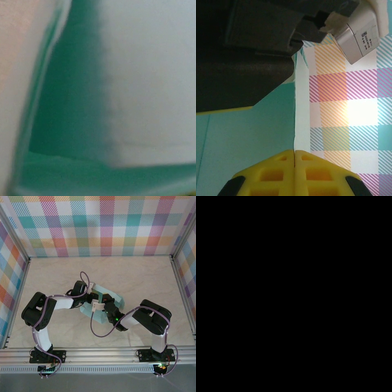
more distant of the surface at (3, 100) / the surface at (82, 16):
surface at (82, 16)
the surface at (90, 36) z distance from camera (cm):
15.7
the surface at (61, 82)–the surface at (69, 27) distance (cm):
4.5
